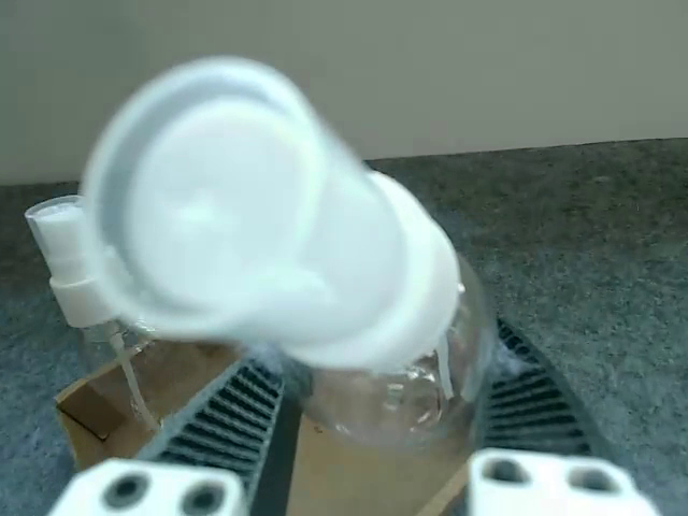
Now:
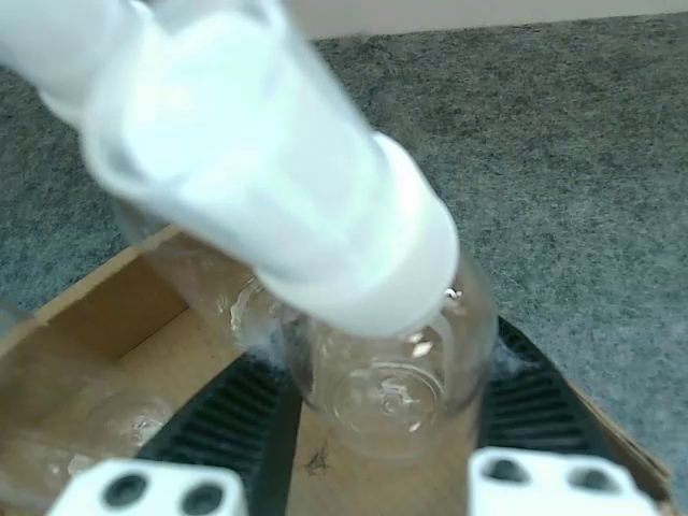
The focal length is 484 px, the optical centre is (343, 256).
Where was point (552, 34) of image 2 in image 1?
[474, 164]
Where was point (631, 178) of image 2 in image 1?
[522, 252]
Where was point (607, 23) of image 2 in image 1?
[511, 155]
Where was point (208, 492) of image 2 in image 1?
on the gripper
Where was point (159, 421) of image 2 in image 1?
hidden
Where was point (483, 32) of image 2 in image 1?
[430, 163]
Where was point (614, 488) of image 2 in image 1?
on the gripper
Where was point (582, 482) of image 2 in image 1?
on the gripper
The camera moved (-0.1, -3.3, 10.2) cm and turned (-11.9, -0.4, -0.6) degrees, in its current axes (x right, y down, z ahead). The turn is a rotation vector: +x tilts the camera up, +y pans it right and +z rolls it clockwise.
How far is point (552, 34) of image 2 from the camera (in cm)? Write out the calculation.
Match in image 1: (474, 164)
Lens distortion: small
With the camera's turn undone = (474, 164) rotated by (11.9, 0.4, 0.6) degrees = (488, 55)
Disparity in x = 488 - 552 = -64 px
Pixels from centre = 488 - 343 = 145 px
Depth = (focal length × move right - pixels from centre × move ahead) / disparity = (484 × (-0.1) - 145 × 10.2) / (-64) = (-48.4 - 1479) / (-64) = -1527.4 / (-64) = 23.9 cm
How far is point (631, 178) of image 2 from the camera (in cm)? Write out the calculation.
Match in image 1: (522, 252)
Lens distortion: small
With the camera's turn undone = (522, 252) rotated by (11.9, 0.4, 0.6) degrees = (531, 152)
Disparity in x = 531 - 631 = -100 px
Pixels from centre = 531 - 343 = 188 px
Depth = (focal length × move right - pixels from centre × move ahead) / disparity = (484 × (-0.1) - 188 × 10.2) / (-100) = (-48.4 - 1917.6) / (-100) = -1966 / (-100) = 19.7 cm
